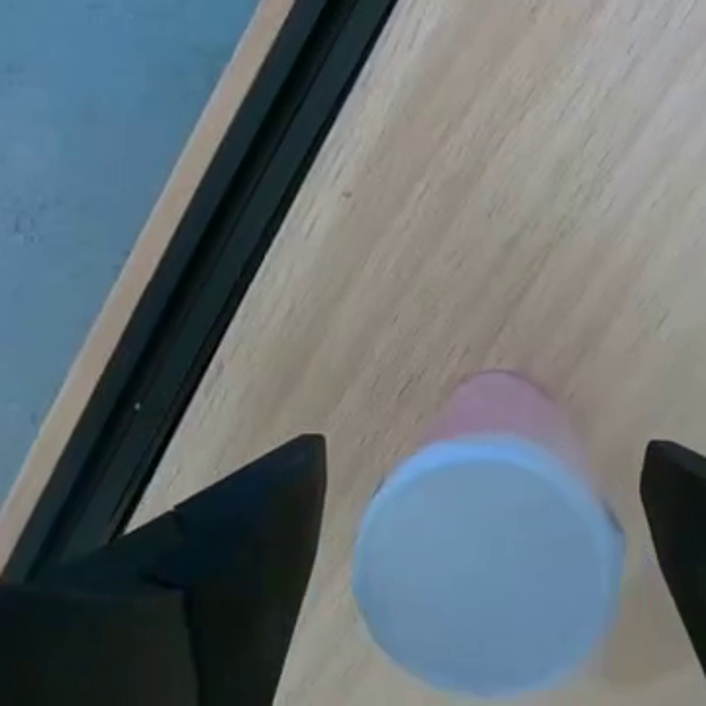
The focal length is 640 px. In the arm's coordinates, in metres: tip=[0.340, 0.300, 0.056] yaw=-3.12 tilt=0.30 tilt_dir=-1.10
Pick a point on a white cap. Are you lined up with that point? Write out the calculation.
White cap: pixel (487, 559)
Going straight down, the gripper lands at: (488, 469)
Gap right in the image ≈ 0.002 m
Gap up in the image ≈ 0.002 m
Image right, in the arm's axes = (cos(yaw), sin(yaw)) = (cos(-3.12), sin(-3.12)) = (-1.000, -0.022)
Image up, in the arm's axes = (-sin(yaw), cos(yaw)) = (0.022, -1.000)
Move = gap right × image right + gap up × image up = 0.002 × (-1.000, -0.022) + 0.002 × (0.022, -1.000) = (-0.002, -0.002) m
New position = tip + move = (0.340, 0.300) + (-0.002, -0.002) = (0.338, 0.298) m
Distance to move = √((-0.002)² + (-0.002)²) = 0.003 m
Lined up (within 0.02 m)? 0.003 < 0.02, so yes
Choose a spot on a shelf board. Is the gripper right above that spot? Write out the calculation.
Shelf board: pixel (681, 234)
Going straight down, the gripper lands at: (488, 469)
Gap right in the image ≈ 0.034 m
Gap up in the image ≈ 0.041 m
Image right, in the arm's axes = (cos(yaw), sin(yaw)) = (cos(-3.12), sin(-3.12)) = (-1.000, -0.022)
Image up, in the arm's axes = (-sin(yaw), cos(yaw)) = (0.022, -1.000)
Move = gap right × image right + gap up × image up = 0.034 × (-1.000, -0.022) + 0.041 × (0.022, -1.000) = (-0.033, -0.042) m
New position = tip + move = (0.340, 0.300) + (-0.033, -0.042) = (0.307, 0.258) m
Distance to move = √((-0.033)² + (-0.042)²) = 0.053 m
Lined up (within 0.02 m)? 0.053 ≥ 0.02, so no
